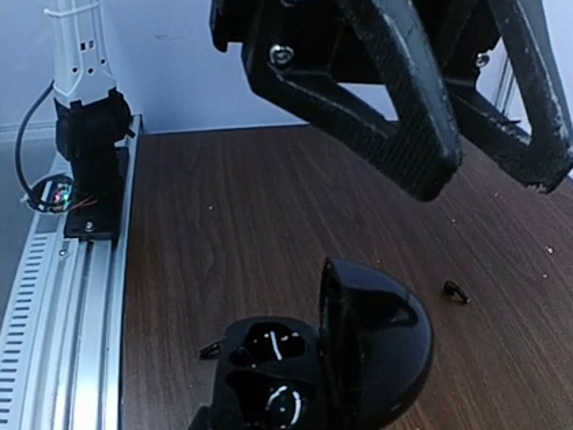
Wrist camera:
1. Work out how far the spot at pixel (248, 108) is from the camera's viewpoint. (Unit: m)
approximately 0.775 meters
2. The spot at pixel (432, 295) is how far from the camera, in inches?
approximately 19.0 inches
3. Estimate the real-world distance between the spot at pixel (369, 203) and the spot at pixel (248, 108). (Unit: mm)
approximately 296 millimeters
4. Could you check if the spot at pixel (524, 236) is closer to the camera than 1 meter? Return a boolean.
true
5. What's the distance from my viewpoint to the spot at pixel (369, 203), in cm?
approximately 60.5 centimeters
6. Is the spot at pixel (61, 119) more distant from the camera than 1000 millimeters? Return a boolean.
false
